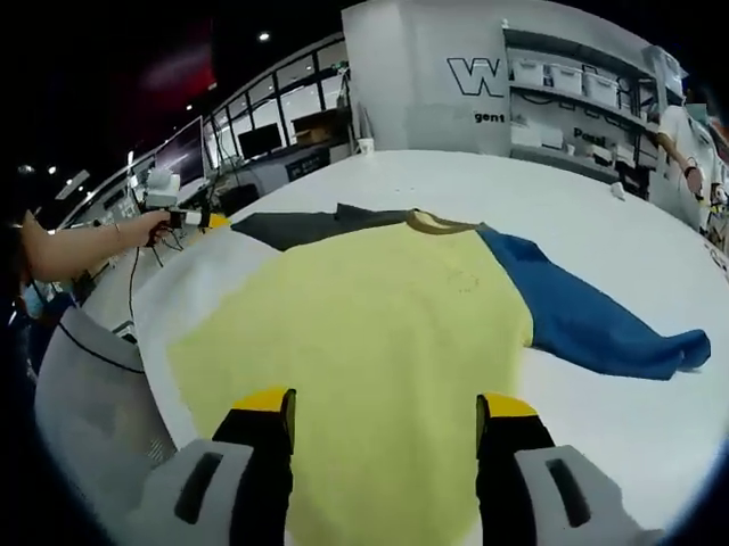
Query: What's farther from the viewpoint: the spot at (247, 188) or the spot at (556, 275)?
Result: The spot at (247, 188).
Query: At what distance from the camera does the spot at (251, 306) appear? No need to be exact. Say it as you would aloud.
Result: Twenty-eight centimetres.
Query: How far off is the spot at (533, 207) from whoever took this picture? No need to be exact. Say it as you would aloud.
Result: Forty centimetres.
Query: Depth reading at the spot at (484, 303)? No need to be exact. Say it as you would aloud.
Result: Twenty-three centimetres.
Query: I want to know how far the spot at (199, 222) is from the camera. No need to be exact. Say it as you would aloud.
Result: Thirty-five centimetres.
Query: So how far away from us is the spot at (257, 183) in this picture? No need to be exact. Say it as you would aloud.
Result: Two hundred twenty-one centimetres.
Query: Straight-line distance, the spot at (257, 183) to the spot at (484, 303)? No need to be exact. Say it as you would aloud.
Result: Two hundred sixty-seven centimetres.
